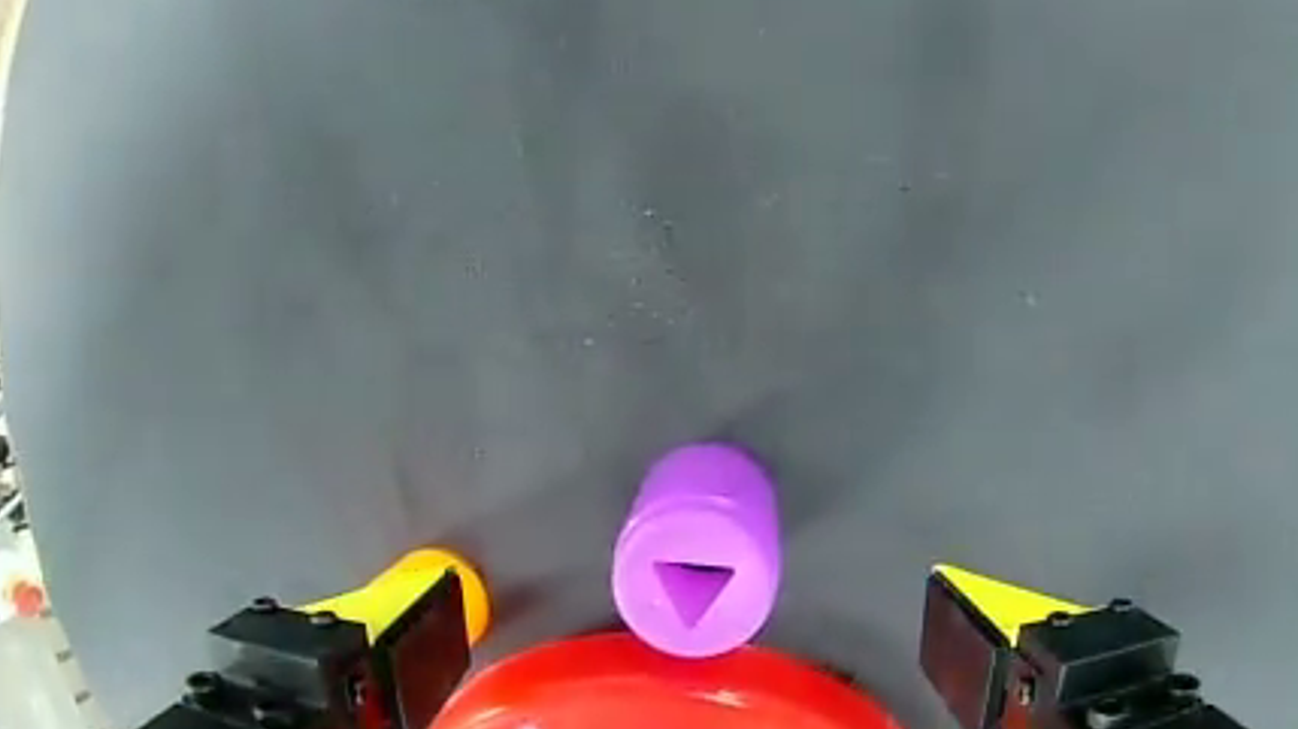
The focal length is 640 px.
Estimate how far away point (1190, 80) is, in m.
0.15
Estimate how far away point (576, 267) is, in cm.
16.0
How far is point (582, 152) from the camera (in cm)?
16.0
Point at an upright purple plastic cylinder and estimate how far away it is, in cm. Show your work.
Location: (697, 545)
Opposite edges: (615, 550), (779, 550)
Size in pixels = 779 - 615 = 164 px
Physical size: about 2.9 cm
Depth = focal length * physical size / size in pixels = 640 * 2.9 / 164 = 11.3 cm
